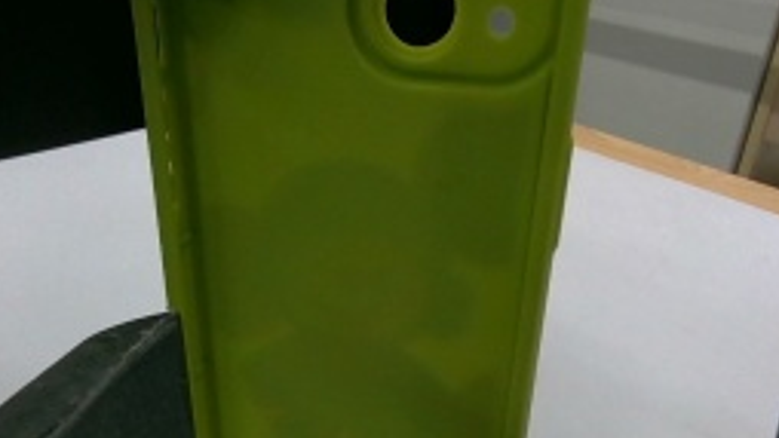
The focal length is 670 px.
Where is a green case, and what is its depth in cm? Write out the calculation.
Pixel: (360, 151)
Edge pixels: (167, 264), (547, 264)
Size in the image = 547 − 167 = 380 px
Real size ≈ 7.4 cm
Distance = focal length × real size ÷ size in the image = 670 × 7.4 ÷ 380 = 13.0 cm
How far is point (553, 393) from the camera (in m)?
0.272
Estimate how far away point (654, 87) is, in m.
1.514
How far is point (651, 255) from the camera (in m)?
0.371
